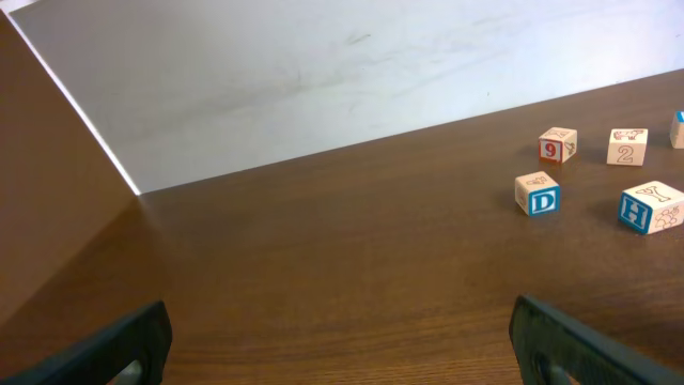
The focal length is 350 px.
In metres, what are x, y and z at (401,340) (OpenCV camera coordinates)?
(0.046, 0.116, 0.273)

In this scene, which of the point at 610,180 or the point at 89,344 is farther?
the point at 610,180

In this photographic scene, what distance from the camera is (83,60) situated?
0.58 metres

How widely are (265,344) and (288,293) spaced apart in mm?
59

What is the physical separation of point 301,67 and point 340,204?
249 mm

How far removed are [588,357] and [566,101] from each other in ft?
1.94

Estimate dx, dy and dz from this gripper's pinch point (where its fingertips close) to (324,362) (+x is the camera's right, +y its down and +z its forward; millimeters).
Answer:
(-14, 100, 180)

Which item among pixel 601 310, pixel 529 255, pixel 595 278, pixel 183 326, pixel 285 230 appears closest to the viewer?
pixel 601 310

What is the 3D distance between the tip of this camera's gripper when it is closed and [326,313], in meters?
0.23

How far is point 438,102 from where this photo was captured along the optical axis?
1.899 feet

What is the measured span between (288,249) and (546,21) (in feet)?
1.62

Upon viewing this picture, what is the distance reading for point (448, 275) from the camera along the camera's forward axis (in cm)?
31.5

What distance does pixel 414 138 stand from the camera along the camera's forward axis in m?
0.58

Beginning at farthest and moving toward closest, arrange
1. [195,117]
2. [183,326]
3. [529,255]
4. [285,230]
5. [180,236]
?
[195,117]
[180,236]
[285,230]
[183,326]
[529,255]

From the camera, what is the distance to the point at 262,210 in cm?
51.7

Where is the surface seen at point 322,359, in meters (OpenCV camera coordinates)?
(-0.017, 0.134, 0.278)

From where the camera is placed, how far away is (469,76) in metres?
0.55

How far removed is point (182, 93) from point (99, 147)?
212 millimetres

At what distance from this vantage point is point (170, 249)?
0.49 metres

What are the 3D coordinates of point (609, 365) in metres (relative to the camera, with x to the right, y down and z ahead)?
(0.048, 0.031, 0.062)

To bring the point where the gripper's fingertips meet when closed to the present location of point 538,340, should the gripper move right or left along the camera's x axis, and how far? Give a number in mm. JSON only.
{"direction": "right", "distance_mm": 47}

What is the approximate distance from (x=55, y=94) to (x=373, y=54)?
552 millimetres

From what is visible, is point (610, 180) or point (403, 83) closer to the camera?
point (610, 180)

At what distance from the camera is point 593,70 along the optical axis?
0.53 metres

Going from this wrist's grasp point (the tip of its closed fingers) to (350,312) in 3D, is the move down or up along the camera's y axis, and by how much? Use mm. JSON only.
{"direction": "down", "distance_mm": 73}

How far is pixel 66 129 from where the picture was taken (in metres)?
0.60

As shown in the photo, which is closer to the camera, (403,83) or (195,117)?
(403,83)
